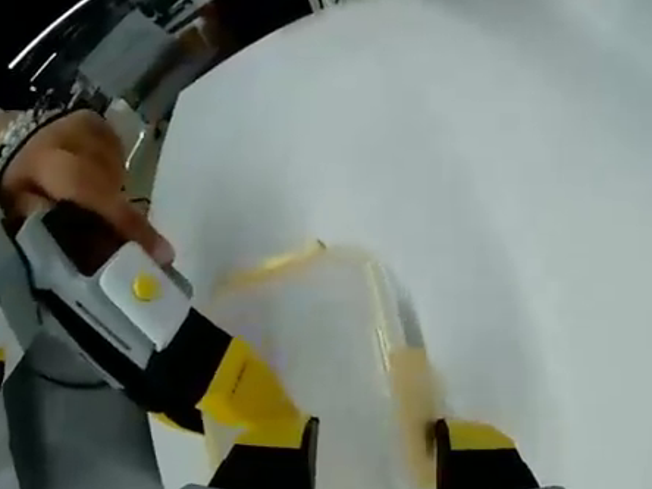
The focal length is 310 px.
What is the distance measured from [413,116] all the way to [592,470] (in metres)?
0.31

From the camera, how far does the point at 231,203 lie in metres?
0.30

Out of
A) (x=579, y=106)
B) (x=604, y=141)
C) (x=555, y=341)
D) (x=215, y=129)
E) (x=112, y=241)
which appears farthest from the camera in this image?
(x=215, y=129)

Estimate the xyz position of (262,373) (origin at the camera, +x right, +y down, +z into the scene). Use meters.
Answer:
(-0.024, 0.046, 0.105)

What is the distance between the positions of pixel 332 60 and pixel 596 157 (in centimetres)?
31.0

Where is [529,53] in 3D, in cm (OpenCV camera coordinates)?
(20.6, -21.8, 23.6)

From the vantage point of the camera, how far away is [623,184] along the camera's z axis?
0.15 m

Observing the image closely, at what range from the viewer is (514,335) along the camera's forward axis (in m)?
0.16

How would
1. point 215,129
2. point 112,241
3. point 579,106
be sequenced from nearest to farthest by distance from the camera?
point 112,241 < point 579,106 < point 215,129

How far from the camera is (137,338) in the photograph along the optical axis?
0.08m

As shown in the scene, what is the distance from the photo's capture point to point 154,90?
1.32 m

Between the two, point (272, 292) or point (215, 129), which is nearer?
point (272, 292)

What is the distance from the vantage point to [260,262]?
0.26 meters

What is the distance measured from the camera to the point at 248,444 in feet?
0.25

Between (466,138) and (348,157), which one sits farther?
(348,157)

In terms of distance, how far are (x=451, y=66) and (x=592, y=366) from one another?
0.30 m

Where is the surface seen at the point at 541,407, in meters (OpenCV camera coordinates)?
(0.126, 0.095, 0.132)

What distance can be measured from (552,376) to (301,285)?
181mm

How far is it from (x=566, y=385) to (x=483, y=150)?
0.18m

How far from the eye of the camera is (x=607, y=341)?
12.7 cm

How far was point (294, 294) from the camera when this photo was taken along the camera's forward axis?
22.3cm

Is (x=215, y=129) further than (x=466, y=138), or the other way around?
(x=215, y=129)

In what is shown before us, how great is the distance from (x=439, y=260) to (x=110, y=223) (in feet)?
0.62
